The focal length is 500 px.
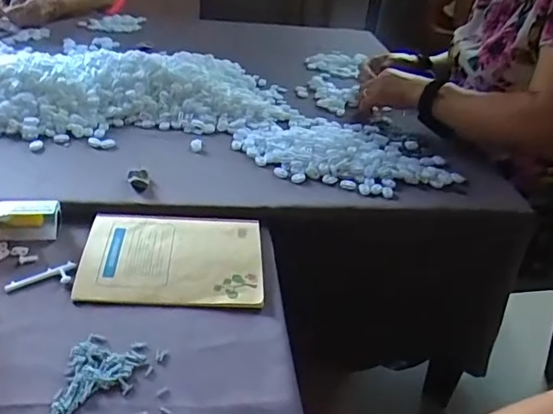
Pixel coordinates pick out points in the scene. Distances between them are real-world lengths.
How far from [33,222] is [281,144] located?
1.291 ft

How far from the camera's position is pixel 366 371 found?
106.2cm

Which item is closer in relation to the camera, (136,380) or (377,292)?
(136,380)

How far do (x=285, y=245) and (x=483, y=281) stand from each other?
34.1 centimetres

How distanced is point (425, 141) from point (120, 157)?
520mm

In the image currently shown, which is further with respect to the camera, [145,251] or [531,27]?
[531,27]

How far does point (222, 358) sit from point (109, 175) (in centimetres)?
36.9

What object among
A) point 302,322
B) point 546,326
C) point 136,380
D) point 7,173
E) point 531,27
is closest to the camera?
point 136,380

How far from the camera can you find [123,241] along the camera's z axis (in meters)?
0.61

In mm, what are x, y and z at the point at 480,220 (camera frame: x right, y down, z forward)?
(298, 20, 756)

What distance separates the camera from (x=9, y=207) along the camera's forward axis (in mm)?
599

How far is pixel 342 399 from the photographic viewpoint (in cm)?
101.5

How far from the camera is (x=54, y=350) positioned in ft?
1.59

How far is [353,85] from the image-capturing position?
1097 millimetres

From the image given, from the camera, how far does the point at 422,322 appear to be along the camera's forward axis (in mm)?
927

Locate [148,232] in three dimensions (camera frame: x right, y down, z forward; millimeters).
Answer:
(-161, 32, 623)

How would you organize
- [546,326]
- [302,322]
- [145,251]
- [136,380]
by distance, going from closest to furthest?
[136,380] → [145,251] → [302,322] → [546,326]

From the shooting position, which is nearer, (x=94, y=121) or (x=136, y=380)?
(x=136, y=380)

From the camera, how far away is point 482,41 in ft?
3.17

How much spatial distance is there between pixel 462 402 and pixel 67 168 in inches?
43.49

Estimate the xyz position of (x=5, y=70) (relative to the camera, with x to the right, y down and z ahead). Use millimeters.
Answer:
(-475, -240, 853)

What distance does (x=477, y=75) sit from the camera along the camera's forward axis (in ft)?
2.92

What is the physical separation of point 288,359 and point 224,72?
68.3cm
